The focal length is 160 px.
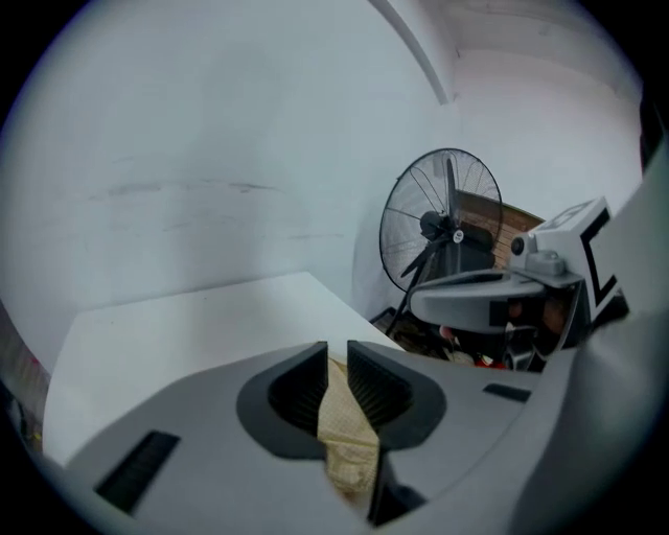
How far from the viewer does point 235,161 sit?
0.312 meters

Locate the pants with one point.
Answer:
(345, 428)

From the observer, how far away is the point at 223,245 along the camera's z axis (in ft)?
1.239

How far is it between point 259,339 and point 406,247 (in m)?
0.732

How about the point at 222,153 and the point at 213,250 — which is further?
the point at 213,250

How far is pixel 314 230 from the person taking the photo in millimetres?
577

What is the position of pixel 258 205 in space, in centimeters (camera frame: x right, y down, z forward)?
(-21.3, -17.6, 40.4)

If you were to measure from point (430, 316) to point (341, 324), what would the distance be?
30.8cm

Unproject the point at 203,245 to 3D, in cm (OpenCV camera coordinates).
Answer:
(-34.1, -5.9, 34.0)

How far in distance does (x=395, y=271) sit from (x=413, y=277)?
6.15 inches

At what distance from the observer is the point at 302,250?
576mm

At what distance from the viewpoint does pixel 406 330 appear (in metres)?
1.454

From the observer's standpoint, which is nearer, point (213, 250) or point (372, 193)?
point (213, 250)

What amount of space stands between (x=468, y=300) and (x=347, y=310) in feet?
1.241

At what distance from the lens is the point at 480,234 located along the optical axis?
724mm

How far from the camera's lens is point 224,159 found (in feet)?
0.956

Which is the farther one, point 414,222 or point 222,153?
point 414,222

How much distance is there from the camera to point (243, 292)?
1.364ft
